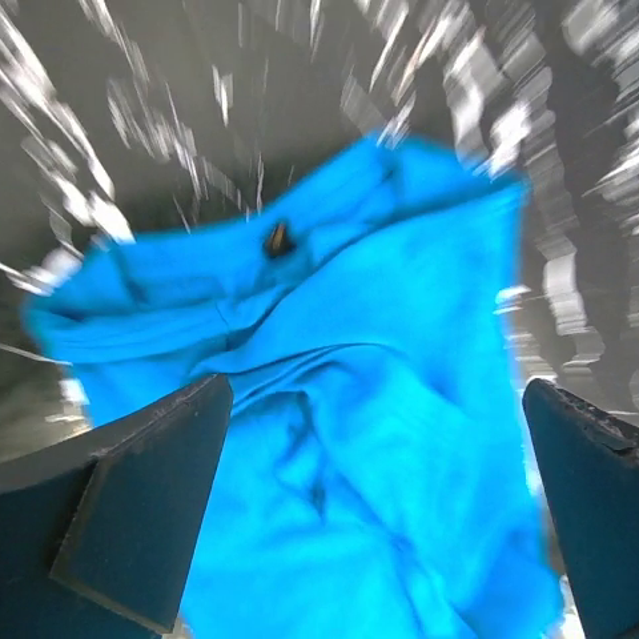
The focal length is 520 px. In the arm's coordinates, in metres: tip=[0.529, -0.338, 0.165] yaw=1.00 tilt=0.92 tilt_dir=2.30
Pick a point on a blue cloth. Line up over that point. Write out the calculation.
Blue cloth: pixel (372, 513)
Going straight down, the gripper lands at: (306, 365)
Gap right in the picture ≈ 0.041 m
Gap up in the picture ≈ -0.083 m
Picture right, in the arm's axes = (cos(yaw), sin(yaw)) = (cos(1.00), sin(1.00)) = (0.540, 0.841)
Picture up, in the arm's axes = (-sin(yaw), cos(yaw)) = (-0.841, 0.540)
Move = gap right · picture right + gap up · picture up = 0.041 · (0.540, 0.841) + (-0.083) · (-0.841, 0.540) = (0.092, -0.010) m
Target = tip + move = (0.529, -0.338) + (0.092, -0.010) = (0.621, -0.348) m
Length of the move = √(0.092² + (-0.010)²) = 0.093 m
Lined up to begin with (within 0.02 m)? 0.093 ≥ 0.02, so no
